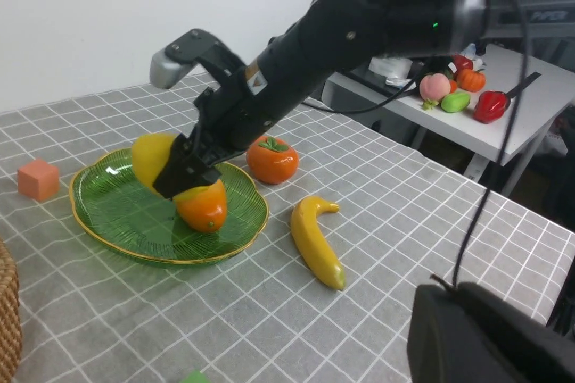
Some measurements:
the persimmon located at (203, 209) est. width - 61 mm
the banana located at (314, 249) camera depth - 616 mm
